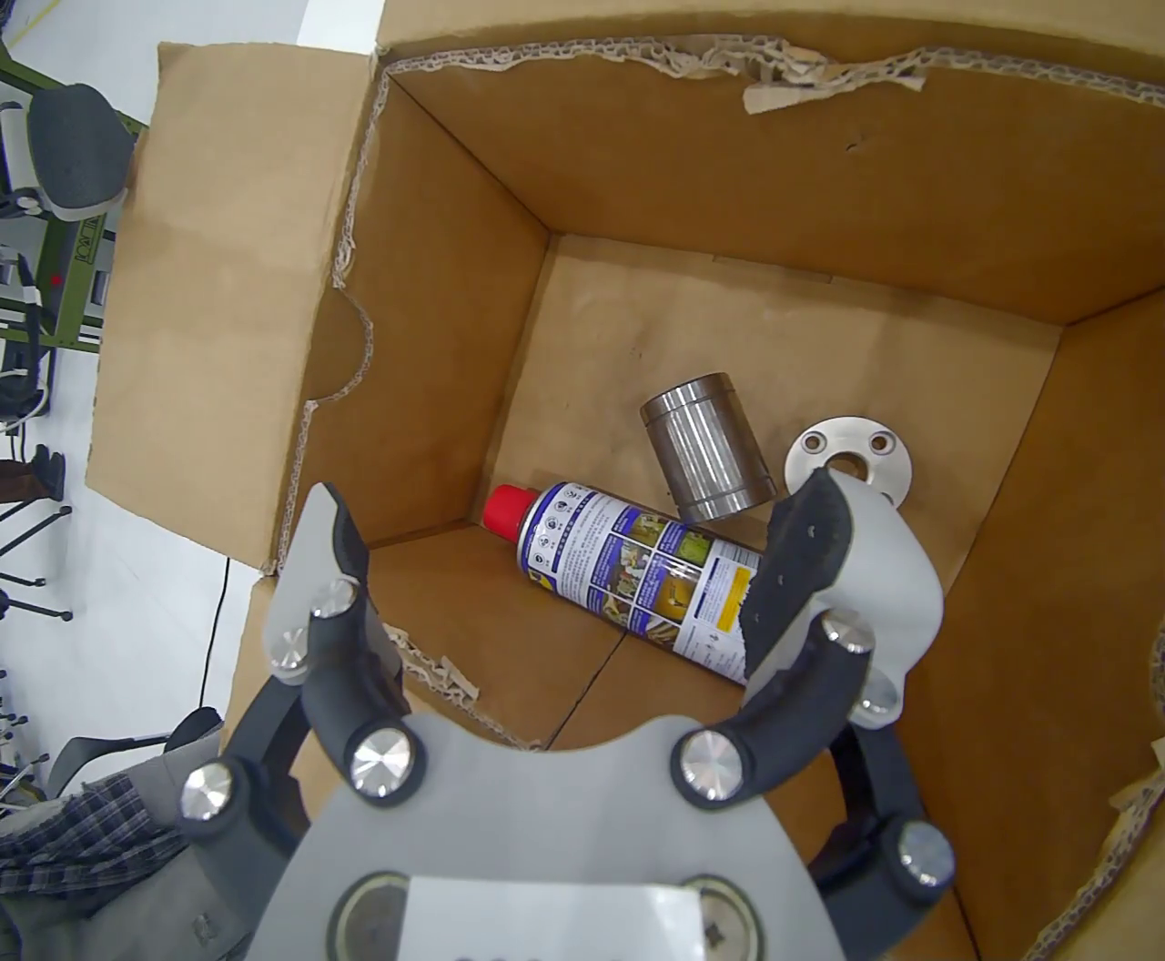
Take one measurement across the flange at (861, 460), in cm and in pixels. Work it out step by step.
Real size ≈ 6.1 cm
Opposite edges: (788, 450), (912, 467)
Size in the image = √((912 − 788)² + (467 − 450)²) = 125 px
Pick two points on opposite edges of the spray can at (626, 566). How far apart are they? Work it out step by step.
Real size ≈ 6.4 cm
Opposite edges: (603, 617), (653, 510)
Size in the image = √((653 − 603)² + (617 − 510)²) = 118 px
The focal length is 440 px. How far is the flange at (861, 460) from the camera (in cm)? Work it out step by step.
Distance from the camera = focal length × real size ÷ size in the image = 440 × 6.1 ÷ 125 = 21.5 cm
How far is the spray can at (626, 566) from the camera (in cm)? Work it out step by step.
Distance from the camera = focal length × real size ÷ size in the image = 440 × 6.4 ÷ 118 = 23.9 cm
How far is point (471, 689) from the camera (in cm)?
16.7
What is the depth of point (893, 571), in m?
0.075
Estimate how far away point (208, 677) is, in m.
1.476
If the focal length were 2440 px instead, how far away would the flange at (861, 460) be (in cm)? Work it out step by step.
Distance from the camera = focal length × real size ÷ size in the image = 2440 × 6.1 ÷ 125 = 119.1 cm
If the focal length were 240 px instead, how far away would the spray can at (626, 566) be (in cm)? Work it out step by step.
Distance from the camera = focal length × real size ÷ size in the image = 240 × 6.4 ÷ 118 = 13.0 cm
